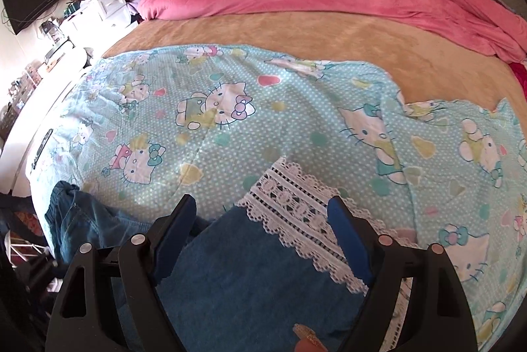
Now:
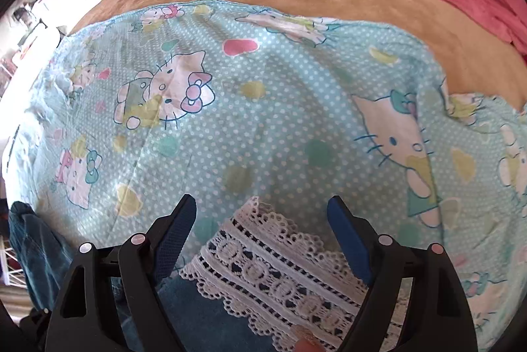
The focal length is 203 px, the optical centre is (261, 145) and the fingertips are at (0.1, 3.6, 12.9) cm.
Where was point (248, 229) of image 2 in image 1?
[280, 171]
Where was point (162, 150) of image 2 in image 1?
[219, 141]
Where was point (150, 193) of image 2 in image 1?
[210, 167]
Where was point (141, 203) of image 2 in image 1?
[202, 174]
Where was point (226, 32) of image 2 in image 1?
[258, 70]
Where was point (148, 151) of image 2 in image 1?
[208, 142]
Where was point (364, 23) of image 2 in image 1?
[349, 62]
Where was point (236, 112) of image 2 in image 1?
[269, 119]
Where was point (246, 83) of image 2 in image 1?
[274, 103]
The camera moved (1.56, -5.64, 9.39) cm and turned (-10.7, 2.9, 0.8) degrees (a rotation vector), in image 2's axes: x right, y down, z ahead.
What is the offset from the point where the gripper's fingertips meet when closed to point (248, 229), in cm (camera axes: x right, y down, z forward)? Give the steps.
In image 1: (280, 171)
Lens distortion: small
With the camera's turn undone = (280, 171) rotated by (10.7, -2.9, -0.8) degrees = (270, 133)
Disparity in y = 133 - 229 = -96 px
Pixels from centre = 133 - 145 = -12 px
Depth = (focal length * move down - pixels from centre * move ahead) / disparity = (203 * (-5.64) - (-12) * 9.39) / (-96) = (-1144.92 - (-112.68)) / (-96) = -1032.24 / (-96) = 10.8 cm
Right of the camera ~ -0.7 cm
Down from the camera ~ 4.7 cm
Offset = (right, down, depth) - fingertips = (-0.7, 4.7, 10.8) - (0.1, 3.6, 12.9) = (-0.8, 1.1, -2.1) cm
Is that point where the fingertips would close? yes
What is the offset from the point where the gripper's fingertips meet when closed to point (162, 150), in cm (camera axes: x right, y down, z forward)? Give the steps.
In image 1: (219, 141)
Lens distortion: small
With the camera's turn undone = (219, 141) rotated by (10.7, -2.9, -0.8) degrees = (207, 103)
Disparity in y = 103 - 150 = -47 px
Pixels from centre = 103 - 145 = -42 px
Depth = (focal length * move down - pixels from centre * move ahead) / disparity = (203 * (-5.64) - (-42) * 9.39) / (-47) = (-1144.92 - (-394.38)) / (-47) = -750.54 / (-47) = 16.0 cm
Right of the camera ~ -8.6 cm
Down from the camera ~ 0.4 cm
Offset = (right, down, depth) - fingertips = (-8.6, 0.4, 16.0) - (0.1, 3.6, 12.9) = (-8.7, -3.2, 3.1) cm
Is that point where the fingertips would close? no
